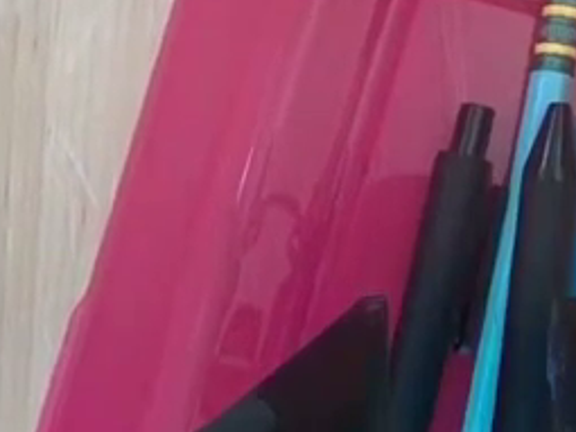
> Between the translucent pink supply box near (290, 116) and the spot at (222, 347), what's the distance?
roughly 1.8 inches
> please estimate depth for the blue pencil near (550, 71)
I'd estimate 4.9 inches.
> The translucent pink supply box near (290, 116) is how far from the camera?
Maybe 5.5 inches.
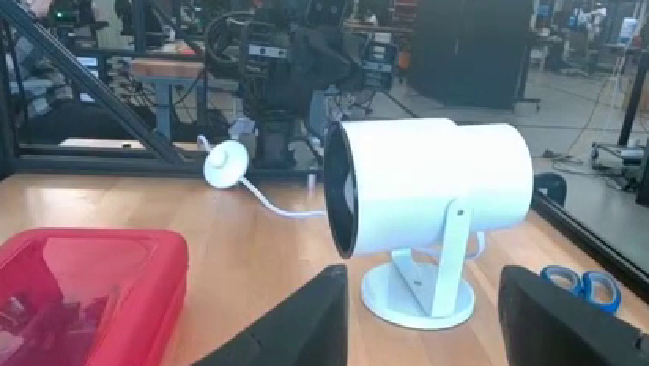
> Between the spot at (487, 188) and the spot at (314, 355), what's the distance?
roughly 13.5 inches
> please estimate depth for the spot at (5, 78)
I'd estimate 27.9 inches.
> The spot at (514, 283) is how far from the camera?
Maybe 3.7 inches.
